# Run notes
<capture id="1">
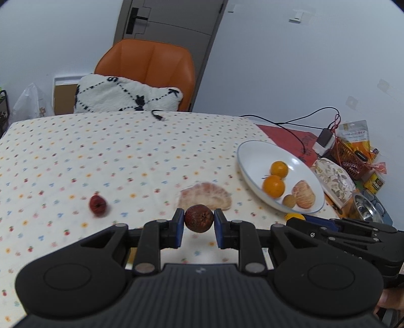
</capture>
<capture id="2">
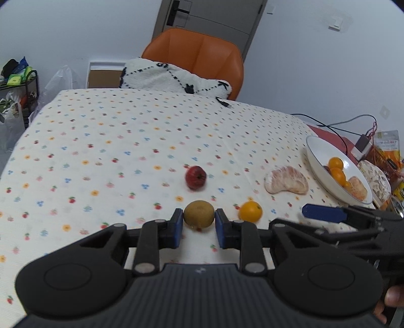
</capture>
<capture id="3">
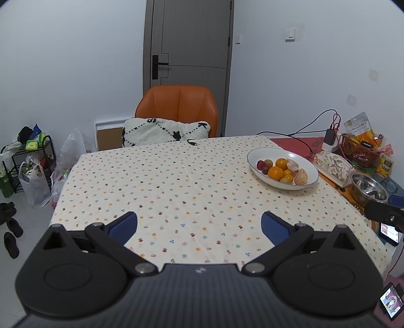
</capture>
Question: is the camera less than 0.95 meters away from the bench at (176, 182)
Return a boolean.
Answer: True

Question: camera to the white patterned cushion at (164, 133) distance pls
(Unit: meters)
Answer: Estimated at 0.967 meters.

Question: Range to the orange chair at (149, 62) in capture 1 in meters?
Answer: 0.780 meters or so.

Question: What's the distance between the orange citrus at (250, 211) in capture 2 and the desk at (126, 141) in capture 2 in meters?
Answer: Around 0.183 meters, point to point.

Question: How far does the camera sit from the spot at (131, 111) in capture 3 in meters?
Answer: 1.674 meters.

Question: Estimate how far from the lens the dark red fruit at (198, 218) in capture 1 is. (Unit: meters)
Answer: Estimated at 0.146 meters.

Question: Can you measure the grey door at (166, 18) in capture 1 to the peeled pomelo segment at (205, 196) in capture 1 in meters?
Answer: About 1.601 meters, straight-line.

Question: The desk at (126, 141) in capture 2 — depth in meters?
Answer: Roughly 0.243 meters from the viewpoint.

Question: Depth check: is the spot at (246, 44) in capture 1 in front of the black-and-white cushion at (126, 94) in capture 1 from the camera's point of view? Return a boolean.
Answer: False

